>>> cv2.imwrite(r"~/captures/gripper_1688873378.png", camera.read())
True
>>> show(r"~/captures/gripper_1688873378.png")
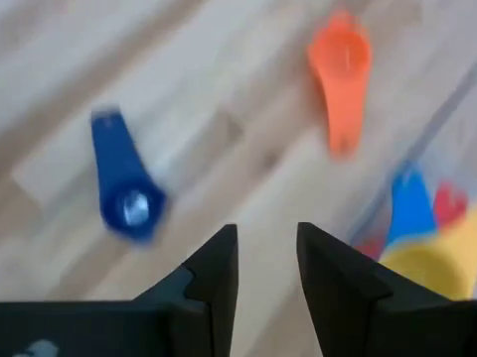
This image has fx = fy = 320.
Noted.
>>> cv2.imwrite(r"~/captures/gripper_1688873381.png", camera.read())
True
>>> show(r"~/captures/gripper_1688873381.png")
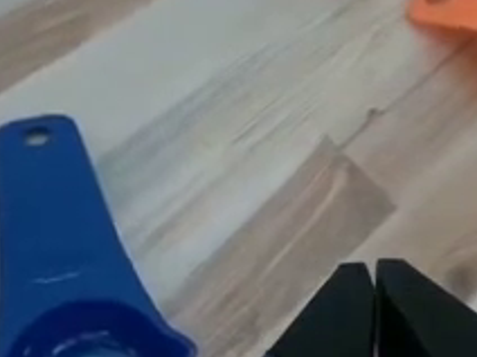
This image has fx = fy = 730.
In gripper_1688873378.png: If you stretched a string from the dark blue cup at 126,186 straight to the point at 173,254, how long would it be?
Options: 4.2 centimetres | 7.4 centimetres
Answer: 7.4 centimetres
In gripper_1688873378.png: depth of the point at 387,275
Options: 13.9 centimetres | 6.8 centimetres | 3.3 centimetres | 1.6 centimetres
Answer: 6.8 centimetres
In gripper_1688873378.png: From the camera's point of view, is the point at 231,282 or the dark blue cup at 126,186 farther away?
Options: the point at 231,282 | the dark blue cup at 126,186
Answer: the dark blue cup at 126,186
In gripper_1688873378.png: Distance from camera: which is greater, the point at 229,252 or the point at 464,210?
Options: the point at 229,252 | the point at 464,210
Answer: the point at 464,210
